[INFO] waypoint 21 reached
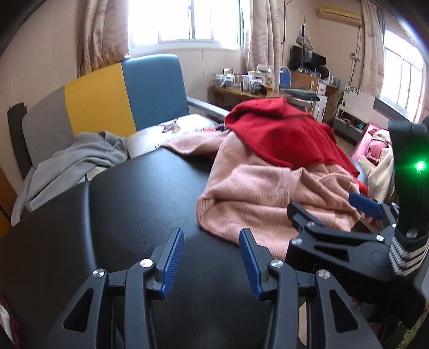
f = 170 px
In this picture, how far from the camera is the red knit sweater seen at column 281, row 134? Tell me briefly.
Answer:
Depth: 0.377 meters.
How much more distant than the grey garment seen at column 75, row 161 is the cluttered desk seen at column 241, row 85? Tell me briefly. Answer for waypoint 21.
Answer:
The cluttered desk seen at column 241, row 85 is farther by 0.583 meters.
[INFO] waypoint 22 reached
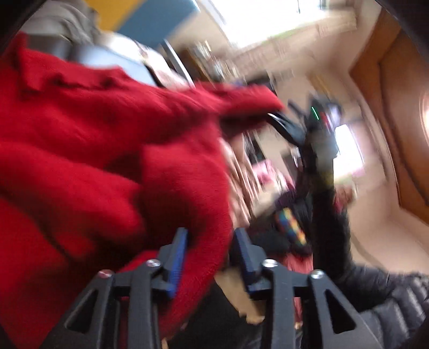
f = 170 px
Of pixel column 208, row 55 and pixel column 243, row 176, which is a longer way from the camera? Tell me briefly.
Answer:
The farther one is pixel column 208, row 55.
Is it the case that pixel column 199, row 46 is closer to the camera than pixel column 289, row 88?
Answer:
yep
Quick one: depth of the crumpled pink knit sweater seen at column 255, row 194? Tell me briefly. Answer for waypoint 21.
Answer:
I'd estimate 0.317 meters.
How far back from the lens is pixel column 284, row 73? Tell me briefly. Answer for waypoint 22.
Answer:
Roughly 1.508 meters.
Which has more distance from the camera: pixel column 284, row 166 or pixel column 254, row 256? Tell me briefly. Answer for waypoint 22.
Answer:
Pixel column 284, row 166 is the farther one.
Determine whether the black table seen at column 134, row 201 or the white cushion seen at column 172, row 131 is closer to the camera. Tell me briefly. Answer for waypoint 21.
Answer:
Closer: the black table
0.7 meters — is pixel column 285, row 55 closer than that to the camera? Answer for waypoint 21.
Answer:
nope
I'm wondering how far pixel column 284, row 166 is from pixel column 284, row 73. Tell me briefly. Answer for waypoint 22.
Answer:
Best guess: 1.786 meters.
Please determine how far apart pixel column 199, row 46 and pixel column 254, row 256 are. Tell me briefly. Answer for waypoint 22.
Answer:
About 1.606 meters.
